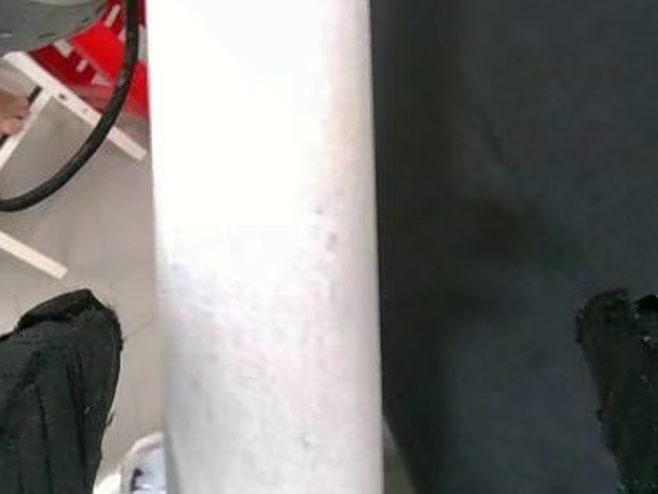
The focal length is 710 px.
Question: Which one is closer to the lens, the surface at (510, 49) or the surface at (421, 416), in this image?
Answer: the surface at (421, 416)

Question: Distance from camera: which is greater, the surface at (222, 404) or the surface at (461, 320)?
Answer: the surface at (461, 320)

Question: Measured from the camera, is the surface at (531, 126) farther than the surface at (315, 414)?
Answer: yep

